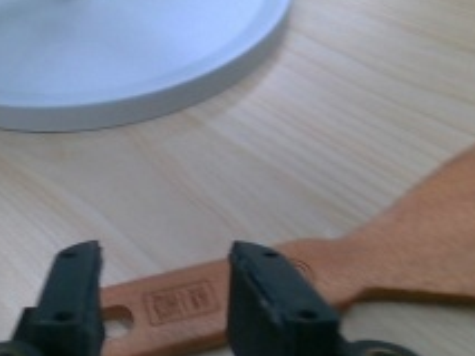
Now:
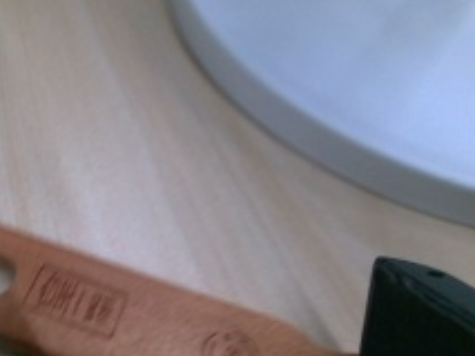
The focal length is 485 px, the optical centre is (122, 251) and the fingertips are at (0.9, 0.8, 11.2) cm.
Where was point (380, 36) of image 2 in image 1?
[35, 31]
